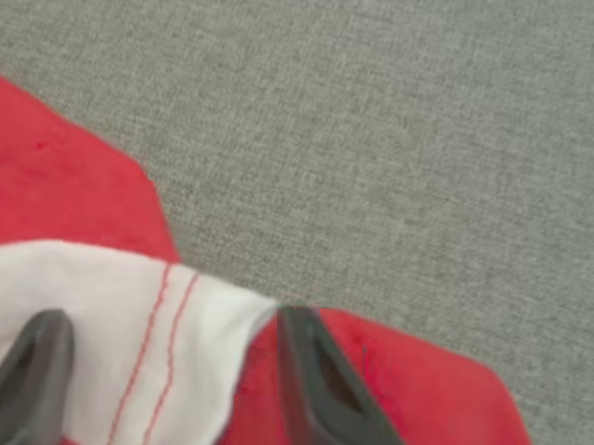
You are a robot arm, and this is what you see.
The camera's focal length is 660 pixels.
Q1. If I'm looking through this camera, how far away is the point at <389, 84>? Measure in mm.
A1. 186 millimetres

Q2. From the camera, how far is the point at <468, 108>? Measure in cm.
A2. 18.7 centimetres

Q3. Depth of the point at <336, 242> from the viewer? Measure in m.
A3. 0.162 metres

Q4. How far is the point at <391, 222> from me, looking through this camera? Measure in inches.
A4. 6.6 inches

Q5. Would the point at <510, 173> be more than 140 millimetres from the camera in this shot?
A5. Yes

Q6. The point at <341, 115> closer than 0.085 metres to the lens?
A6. No

